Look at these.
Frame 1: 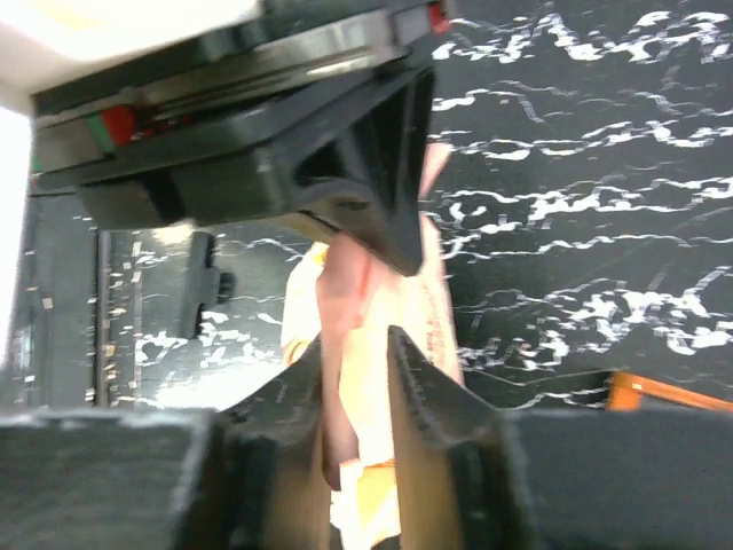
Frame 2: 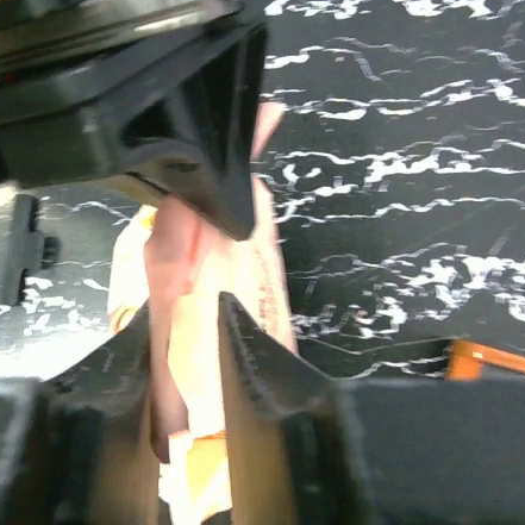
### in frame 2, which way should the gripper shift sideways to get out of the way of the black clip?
right

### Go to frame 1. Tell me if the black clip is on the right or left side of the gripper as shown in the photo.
left

